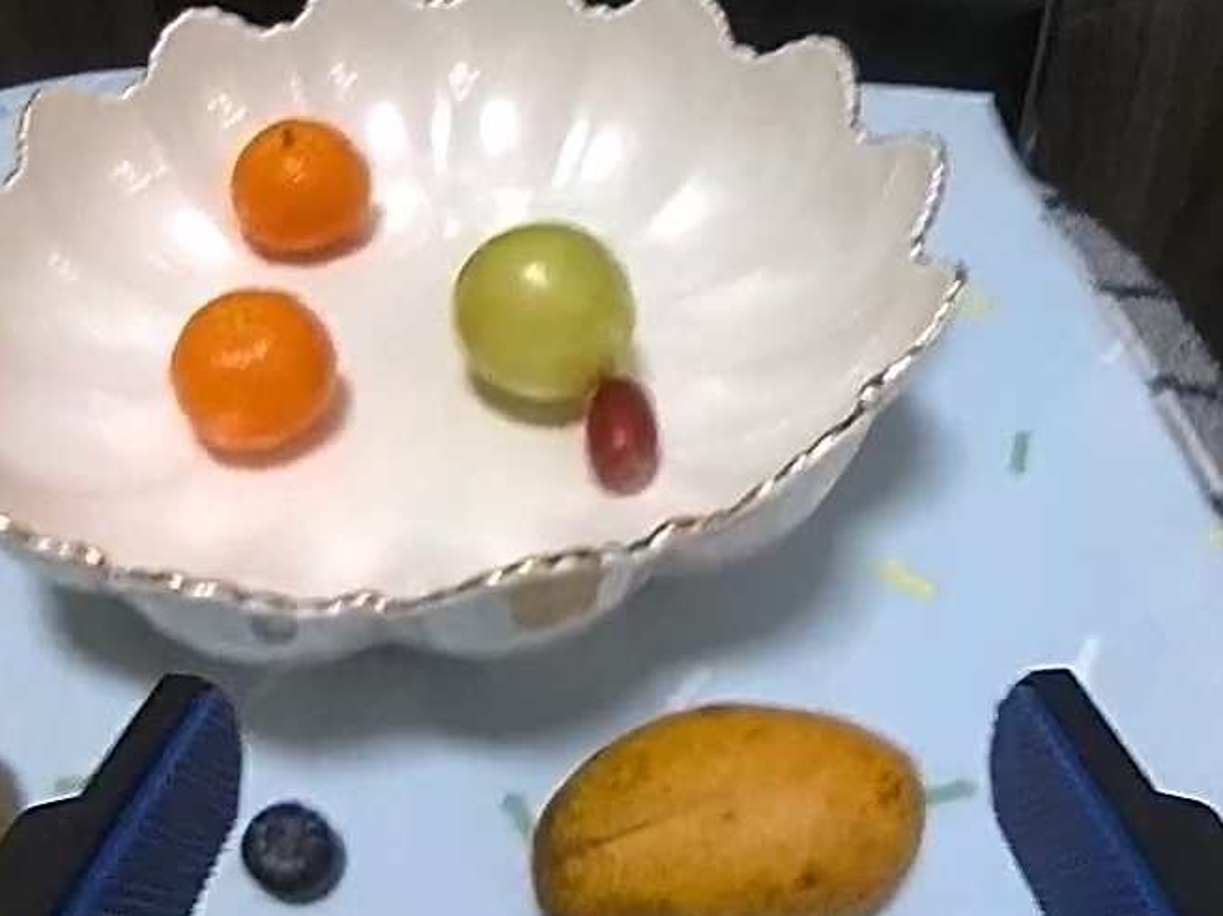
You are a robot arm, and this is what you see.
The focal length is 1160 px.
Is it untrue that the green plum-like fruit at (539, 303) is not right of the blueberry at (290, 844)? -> Yes
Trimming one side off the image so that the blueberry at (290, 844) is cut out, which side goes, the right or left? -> Left
